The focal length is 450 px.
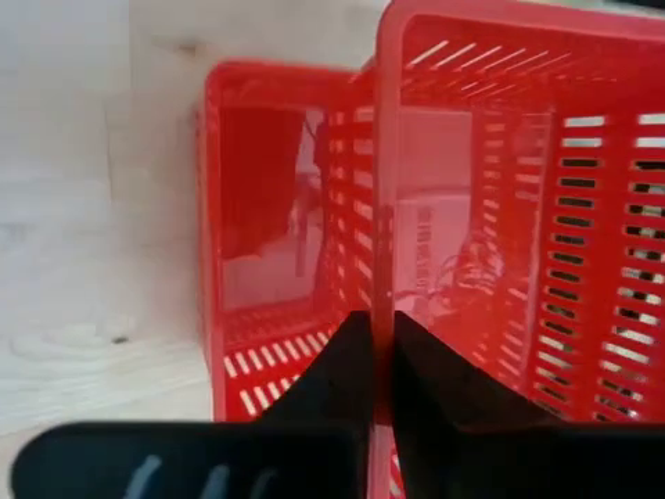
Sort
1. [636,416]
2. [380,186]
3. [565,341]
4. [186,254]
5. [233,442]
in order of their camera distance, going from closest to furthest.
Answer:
[233,442]
[380,186]
[636,416]
[565,341]
[186,254]

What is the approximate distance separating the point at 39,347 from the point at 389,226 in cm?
17.1

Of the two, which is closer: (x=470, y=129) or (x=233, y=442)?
(x=233, y=442)

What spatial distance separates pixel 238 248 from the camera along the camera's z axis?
0.673ft

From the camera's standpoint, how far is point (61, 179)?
16.9cm

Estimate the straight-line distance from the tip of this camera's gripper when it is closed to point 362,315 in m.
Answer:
0.008

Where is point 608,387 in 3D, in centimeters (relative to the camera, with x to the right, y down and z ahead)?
(9.6, 4.8, 15.5)

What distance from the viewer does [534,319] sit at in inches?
7.04

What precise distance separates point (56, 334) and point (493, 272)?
18.1 centimetres

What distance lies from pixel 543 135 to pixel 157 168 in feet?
0.512

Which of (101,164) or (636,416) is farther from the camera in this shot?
(101,164)

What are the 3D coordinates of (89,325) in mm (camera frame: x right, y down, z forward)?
(-104, 32, 192)

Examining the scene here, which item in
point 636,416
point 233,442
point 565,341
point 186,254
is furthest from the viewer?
point 186,254

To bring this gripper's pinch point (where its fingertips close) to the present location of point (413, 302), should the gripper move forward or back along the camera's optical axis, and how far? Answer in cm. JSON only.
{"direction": "forward", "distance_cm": 6.7}

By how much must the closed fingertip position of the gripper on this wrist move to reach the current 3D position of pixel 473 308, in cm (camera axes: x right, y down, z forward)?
(4.6, 0.4, 7.0)

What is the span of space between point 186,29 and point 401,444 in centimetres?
16.9

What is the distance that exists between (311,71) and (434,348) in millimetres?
135

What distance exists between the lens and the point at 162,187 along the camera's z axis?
0.190m

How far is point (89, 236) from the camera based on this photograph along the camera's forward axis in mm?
180

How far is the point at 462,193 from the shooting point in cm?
17.7

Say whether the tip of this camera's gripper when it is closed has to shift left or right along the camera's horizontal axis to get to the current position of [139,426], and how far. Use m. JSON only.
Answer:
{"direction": "left", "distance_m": 0.025}

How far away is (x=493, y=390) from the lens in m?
0.067

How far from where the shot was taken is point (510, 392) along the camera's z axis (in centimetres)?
6.6

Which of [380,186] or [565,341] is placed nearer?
[380,186]

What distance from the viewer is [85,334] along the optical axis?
19.2 centimetres

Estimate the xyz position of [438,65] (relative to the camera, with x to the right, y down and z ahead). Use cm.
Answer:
(2.8, -4.8, 11.9)
